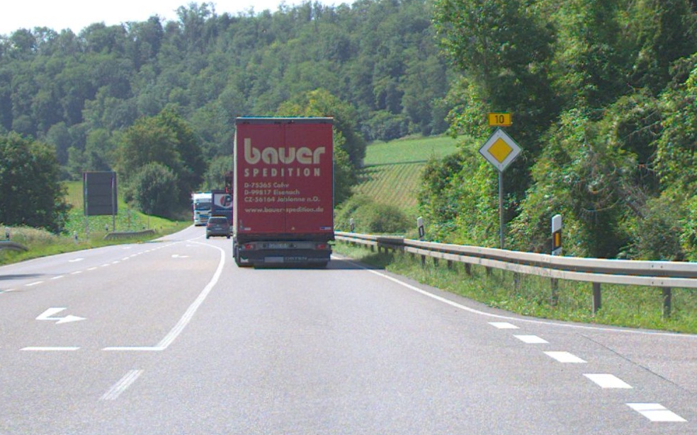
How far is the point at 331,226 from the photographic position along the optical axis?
62424mm

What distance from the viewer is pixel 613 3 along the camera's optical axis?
67.1 m

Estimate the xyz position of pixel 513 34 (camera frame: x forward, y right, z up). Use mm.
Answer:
(68428, 4677, 5139)

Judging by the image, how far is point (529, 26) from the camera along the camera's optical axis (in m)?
67.8

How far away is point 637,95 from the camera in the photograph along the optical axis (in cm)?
6622

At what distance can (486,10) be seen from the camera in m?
67.6

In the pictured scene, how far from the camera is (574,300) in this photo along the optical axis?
32071mm

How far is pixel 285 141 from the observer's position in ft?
205

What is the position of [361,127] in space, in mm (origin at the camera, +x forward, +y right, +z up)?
(62676, 333, 2313)

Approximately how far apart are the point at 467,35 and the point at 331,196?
29.4 feet

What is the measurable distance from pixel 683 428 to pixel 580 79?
5375cm

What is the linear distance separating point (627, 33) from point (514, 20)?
3.44m

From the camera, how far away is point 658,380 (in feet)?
65.6

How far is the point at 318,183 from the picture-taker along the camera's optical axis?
6263cm

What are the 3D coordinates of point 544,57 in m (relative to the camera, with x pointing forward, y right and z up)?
(68.70, 5.55, 4.50)
